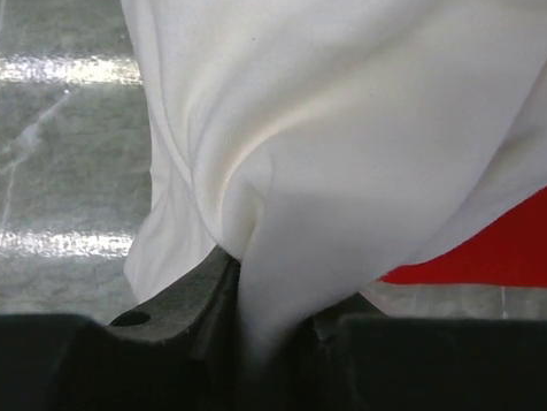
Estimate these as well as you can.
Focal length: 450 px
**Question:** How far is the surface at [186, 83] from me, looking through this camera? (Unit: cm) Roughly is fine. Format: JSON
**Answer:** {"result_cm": 13}

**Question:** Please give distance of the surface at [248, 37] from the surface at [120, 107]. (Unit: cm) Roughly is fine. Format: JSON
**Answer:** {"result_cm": 20}

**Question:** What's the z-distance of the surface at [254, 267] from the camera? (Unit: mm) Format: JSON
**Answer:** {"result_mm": 100}

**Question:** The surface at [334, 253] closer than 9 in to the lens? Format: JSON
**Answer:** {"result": true}

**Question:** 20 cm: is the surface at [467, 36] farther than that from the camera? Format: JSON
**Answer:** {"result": false}

